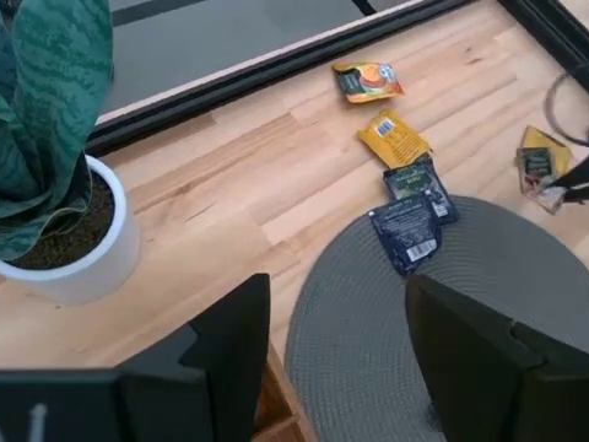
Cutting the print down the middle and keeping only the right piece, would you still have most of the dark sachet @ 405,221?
yes
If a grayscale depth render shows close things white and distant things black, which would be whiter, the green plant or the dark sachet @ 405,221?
the green plant
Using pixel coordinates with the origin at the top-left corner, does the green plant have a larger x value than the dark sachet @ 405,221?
no
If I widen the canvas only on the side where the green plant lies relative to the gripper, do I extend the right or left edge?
left
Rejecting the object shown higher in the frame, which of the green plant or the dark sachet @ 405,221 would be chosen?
the dark sachet
